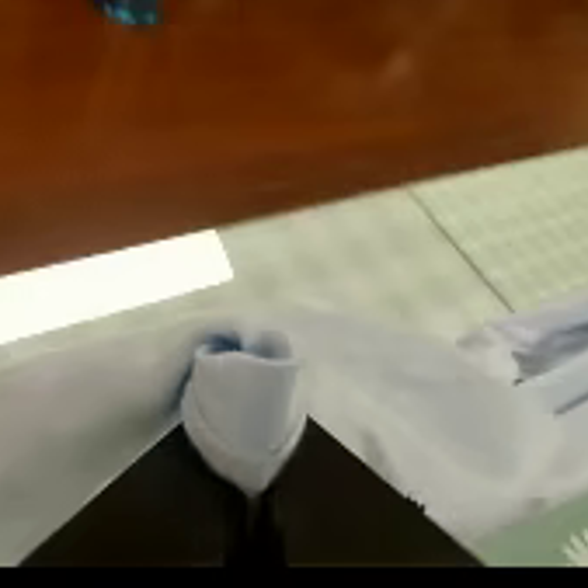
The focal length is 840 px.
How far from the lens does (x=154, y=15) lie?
1.134 meters

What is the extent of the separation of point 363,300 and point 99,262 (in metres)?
0.297

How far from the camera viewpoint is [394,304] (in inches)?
37.39

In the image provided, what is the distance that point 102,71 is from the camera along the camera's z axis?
3.302 ft

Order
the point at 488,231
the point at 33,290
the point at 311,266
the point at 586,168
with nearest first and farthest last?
the point at 33,290
the point at 311,266
the point at 488,231
the point at 586,168

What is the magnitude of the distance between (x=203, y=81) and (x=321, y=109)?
177 millimetres

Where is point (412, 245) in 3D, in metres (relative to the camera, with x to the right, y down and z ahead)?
(0.146, -0.060, 1.039)

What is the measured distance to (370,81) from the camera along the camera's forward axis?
1.283 m

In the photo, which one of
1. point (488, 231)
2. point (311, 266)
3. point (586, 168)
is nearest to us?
point (311, 266)

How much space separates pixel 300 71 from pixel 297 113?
0.112m

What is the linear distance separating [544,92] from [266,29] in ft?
1.875

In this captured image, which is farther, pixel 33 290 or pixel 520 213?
pixel 520 213

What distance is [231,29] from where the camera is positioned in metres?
1.210

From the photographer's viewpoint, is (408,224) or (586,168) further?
(586,168)

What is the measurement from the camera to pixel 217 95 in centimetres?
107.9

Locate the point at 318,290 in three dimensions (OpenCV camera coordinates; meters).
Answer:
(0.026, -0.004, 0.908)

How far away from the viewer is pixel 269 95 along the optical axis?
1133 mm

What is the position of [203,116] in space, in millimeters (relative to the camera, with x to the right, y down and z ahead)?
(-112, -221, 1036)

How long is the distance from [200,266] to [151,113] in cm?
24.4

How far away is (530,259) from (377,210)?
0.235m

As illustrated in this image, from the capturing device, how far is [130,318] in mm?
771

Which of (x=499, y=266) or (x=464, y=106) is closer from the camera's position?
(x=499, y=266)

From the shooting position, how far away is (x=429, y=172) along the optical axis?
1.173 meters
